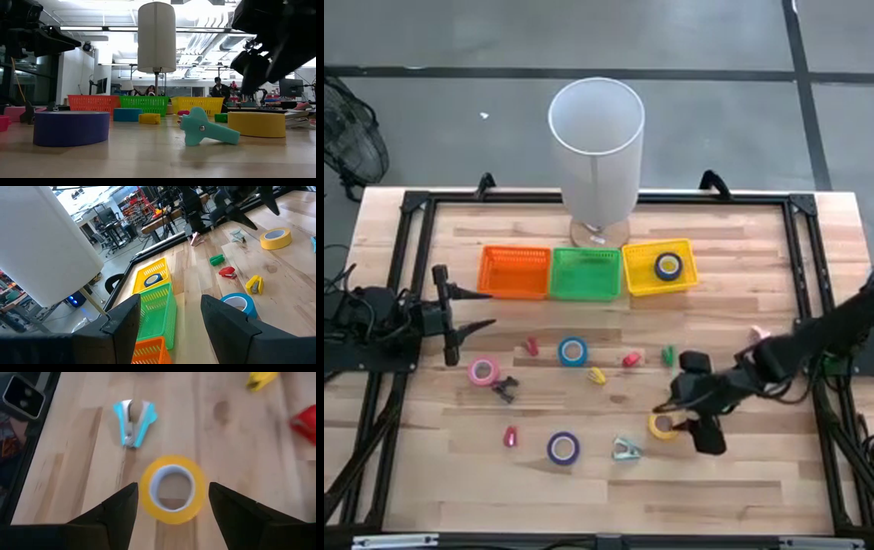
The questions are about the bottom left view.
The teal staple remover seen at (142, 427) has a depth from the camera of 18.7 centimeters.
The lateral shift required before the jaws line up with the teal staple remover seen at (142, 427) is 3.3 centimeters left.
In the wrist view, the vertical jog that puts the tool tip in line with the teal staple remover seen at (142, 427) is 2.7 centimeters up.
